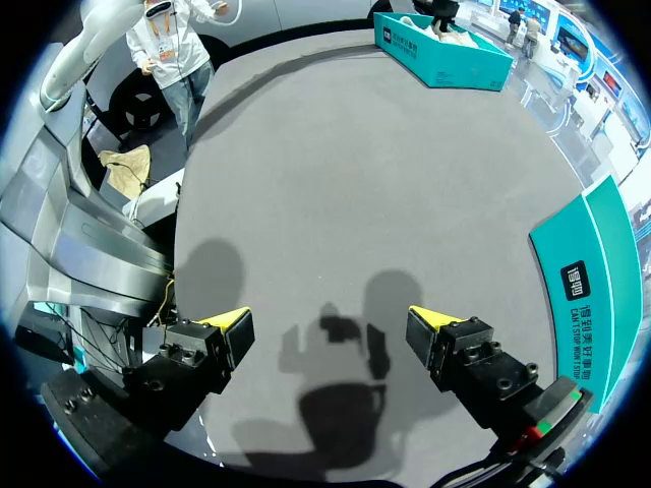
Q: How far does the spot at 320,393 lie from the point of view of this shot?
A. 6.1 centimetres
B. 41.7 centimetres
C. 11.6 centimetres
D. 21.9 centimetres
A: D. 21.9 centimetres
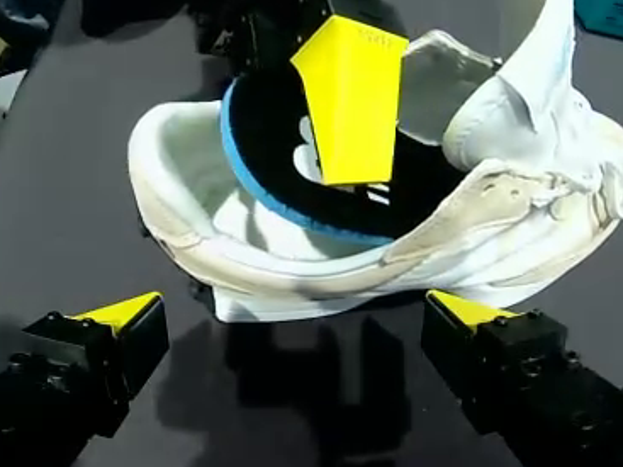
Q: How far does the spot at 401,323 lie from the point of view of this shot?
A. 19.5 centimetres
B. 30.4 centimetres
C. 47.4 centimetres
D. 73.8 centimetres
A: A. 19.5 centimetres
